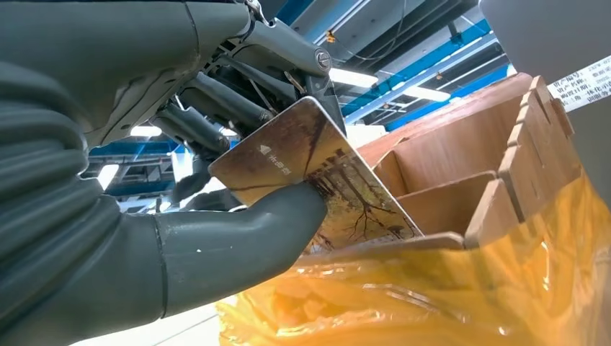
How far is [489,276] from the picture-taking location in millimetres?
84

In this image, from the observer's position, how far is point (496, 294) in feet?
0.274

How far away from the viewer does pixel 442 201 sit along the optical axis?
0.415 feet

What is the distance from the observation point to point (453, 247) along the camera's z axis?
0.090 metres

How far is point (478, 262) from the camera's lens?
0.281 feet

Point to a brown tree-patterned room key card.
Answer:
(288, 155)

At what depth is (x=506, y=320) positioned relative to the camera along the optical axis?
0.269 ft

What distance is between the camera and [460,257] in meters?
0.088

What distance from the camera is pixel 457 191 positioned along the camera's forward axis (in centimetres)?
12.2
